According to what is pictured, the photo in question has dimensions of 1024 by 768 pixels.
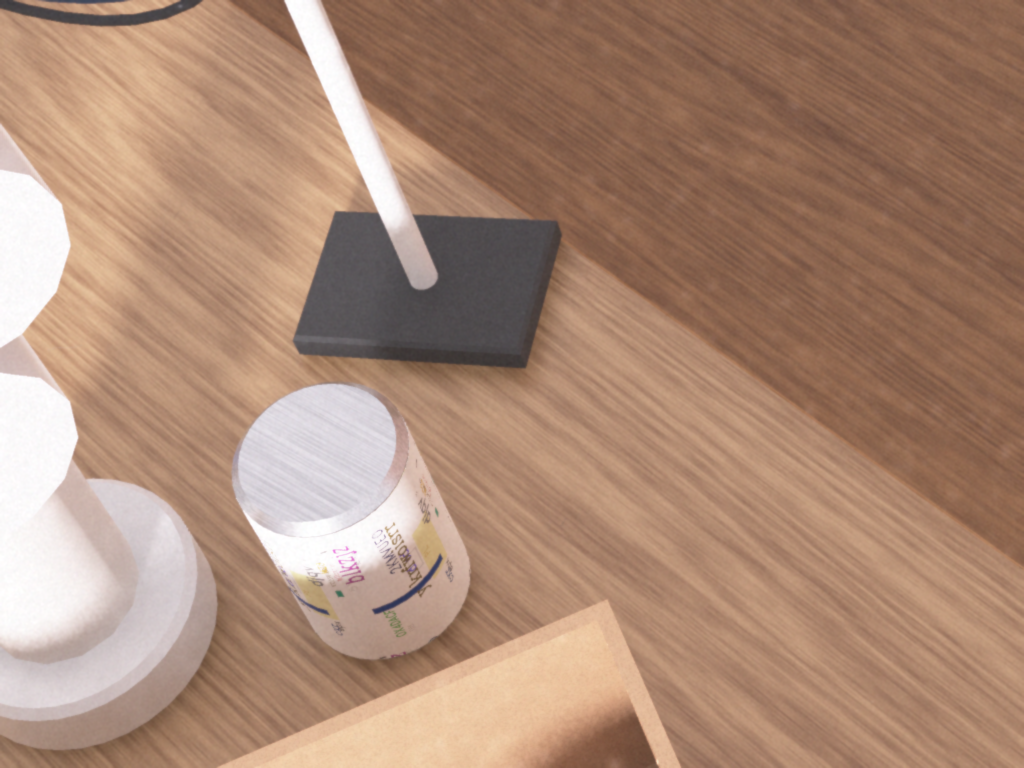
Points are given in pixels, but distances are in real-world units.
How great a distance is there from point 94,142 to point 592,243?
883 mm

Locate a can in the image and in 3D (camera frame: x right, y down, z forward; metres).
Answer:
[352, 519], at (-0.063, 0.053, 1.064)

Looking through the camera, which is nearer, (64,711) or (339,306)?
(64,711)

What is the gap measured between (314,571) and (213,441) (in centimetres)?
16.8

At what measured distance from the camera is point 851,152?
2193 millimetres

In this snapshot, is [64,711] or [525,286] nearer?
[64,711]

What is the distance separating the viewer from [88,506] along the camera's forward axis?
3.654 ft

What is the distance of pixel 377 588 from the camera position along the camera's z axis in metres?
1.102

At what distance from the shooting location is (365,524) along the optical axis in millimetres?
1068

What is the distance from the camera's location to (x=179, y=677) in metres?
1.156

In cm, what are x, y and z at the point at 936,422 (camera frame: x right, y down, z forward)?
(31.8, 2.9, 202.9)

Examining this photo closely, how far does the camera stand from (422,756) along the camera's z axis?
1.028m

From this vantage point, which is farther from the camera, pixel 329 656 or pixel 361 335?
pixel 361 335

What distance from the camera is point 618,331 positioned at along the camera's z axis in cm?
122.0

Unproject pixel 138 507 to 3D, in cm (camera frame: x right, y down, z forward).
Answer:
(-16.3, 5.4, 118.3)

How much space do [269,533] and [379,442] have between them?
0.057 meters

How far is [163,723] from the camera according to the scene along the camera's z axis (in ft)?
3.802

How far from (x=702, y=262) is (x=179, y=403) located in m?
0.965
